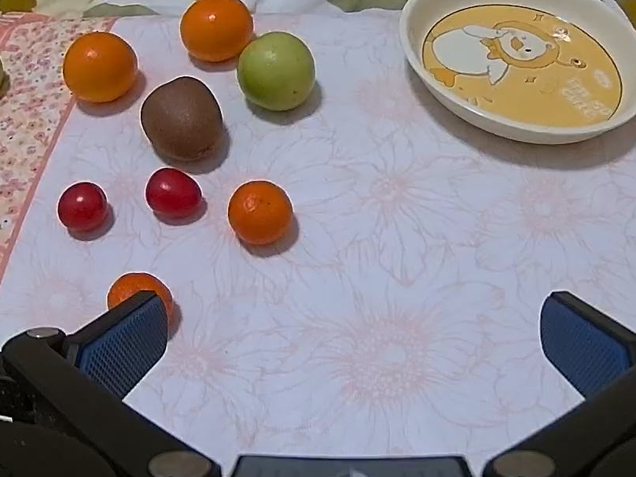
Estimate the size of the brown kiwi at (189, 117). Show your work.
True size: about 5.2 cm
Edge pixels: (148, 138), (217, 103)
Apparent size = sqrt((217 - 148)^2 + (138 - 103)^2) = 77 px
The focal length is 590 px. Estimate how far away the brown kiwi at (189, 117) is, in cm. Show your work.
Distance = focal length * true size / apparent size = 590 * 5.2 / 77 = 39.8 cm
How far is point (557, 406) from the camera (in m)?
0.277
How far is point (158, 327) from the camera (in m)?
0.122
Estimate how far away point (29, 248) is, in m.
0.338
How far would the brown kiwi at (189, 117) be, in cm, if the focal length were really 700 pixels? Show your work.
Distance = focal length * true size / apparent size = 700 * 5.2 / 77 = 47.3 cm
